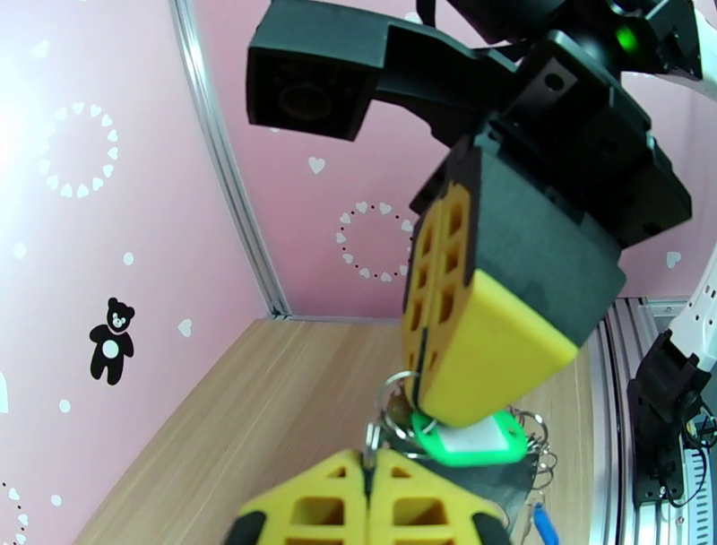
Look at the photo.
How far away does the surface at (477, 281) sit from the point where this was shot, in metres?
0.079 m
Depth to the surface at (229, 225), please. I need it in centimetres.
80.2 cm
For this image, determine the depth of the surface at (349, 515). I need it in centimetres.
6.2 cm
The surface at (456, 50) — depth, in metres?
0.100 m
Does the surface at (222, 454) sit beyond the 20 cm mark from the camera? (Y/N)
Y
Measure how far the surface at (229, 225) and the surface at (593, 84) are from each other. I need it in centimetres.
82.0 cm
